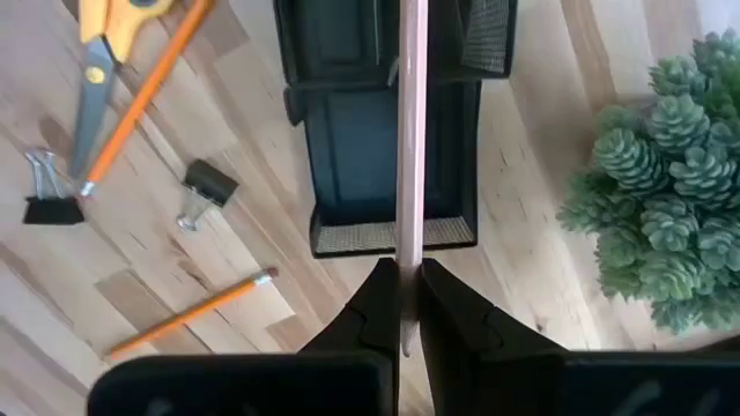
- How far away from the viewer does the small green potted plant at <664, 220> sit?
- 5.9 in, roughly.
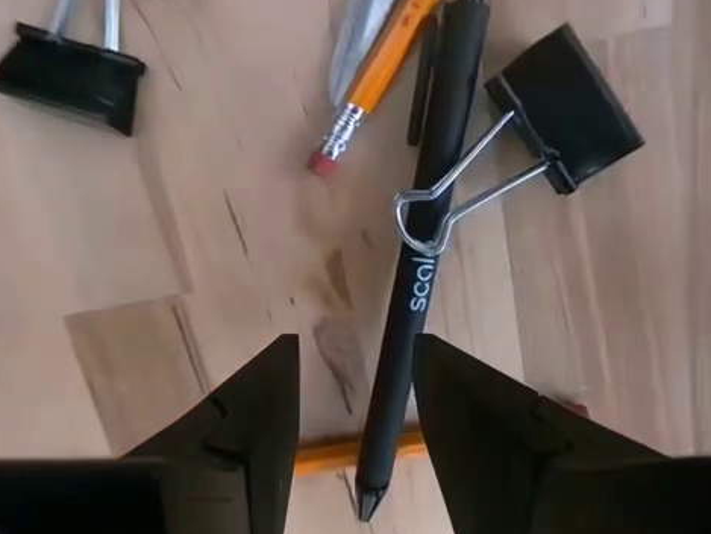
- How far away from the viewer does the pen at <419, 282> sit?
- 5.0 in, roughly.
